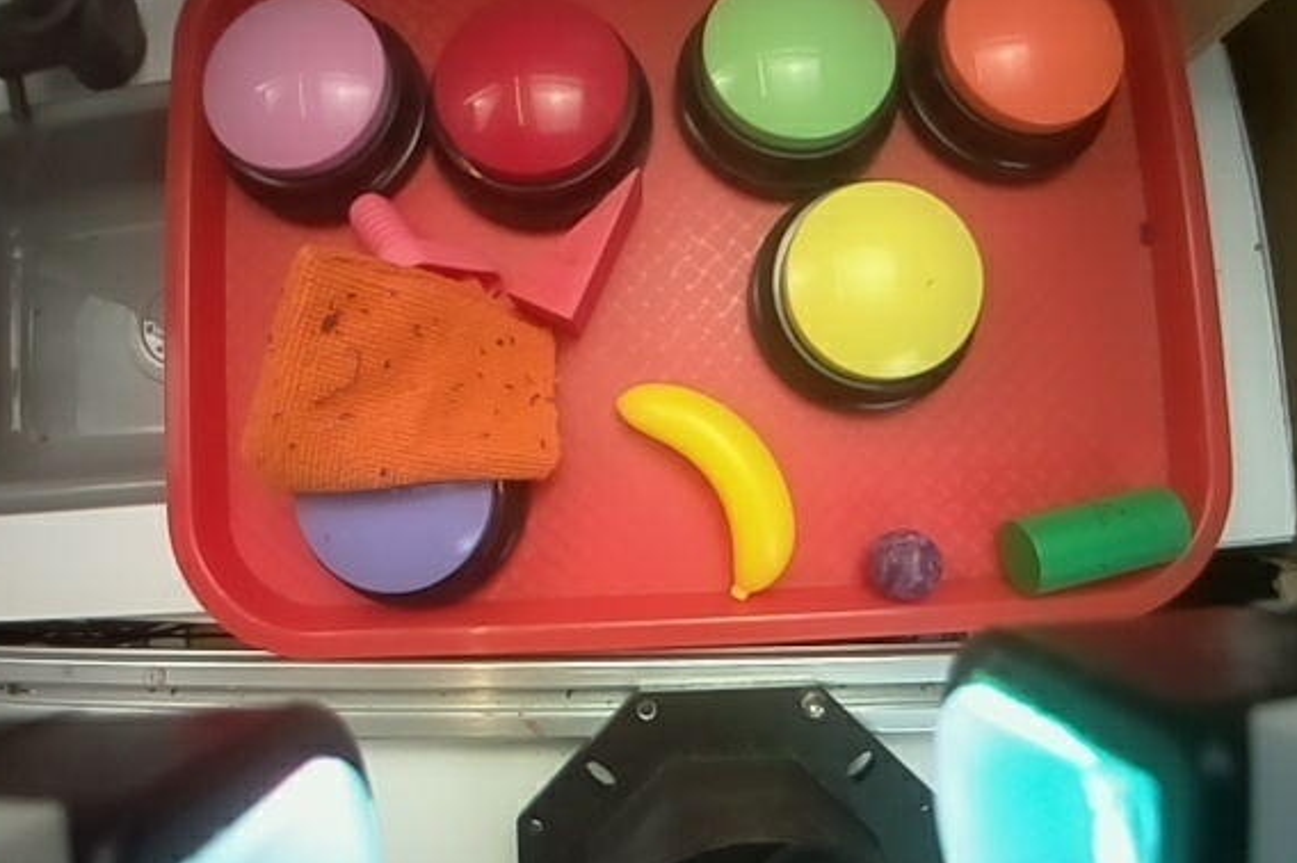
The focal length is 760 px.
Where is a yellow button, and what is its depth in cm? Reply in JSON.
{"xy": [875, 284], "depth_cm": 25.9}
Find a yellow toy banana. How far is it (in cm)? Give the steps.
Pixel: (718, 478)
Edge pixels: (665, 385), (782, 573)
Apparent span = √((782 − 665)² + (573 − 385)²) = 221 px
True span ≈ 8.2 cm
Depth = focal length × true span / apparent span = 760 × 8.2 / 221 = 28.2 cm
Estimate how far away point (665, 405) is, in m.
0.281
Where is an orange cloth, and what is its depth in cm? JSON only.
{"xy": [400, 375], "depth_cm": 23.6}
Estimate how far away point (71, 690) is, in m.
0.295
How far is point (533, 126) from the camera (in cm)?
26.6
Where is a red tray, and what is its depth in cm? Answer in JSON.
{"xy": [656, 583], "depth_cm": 29.1}
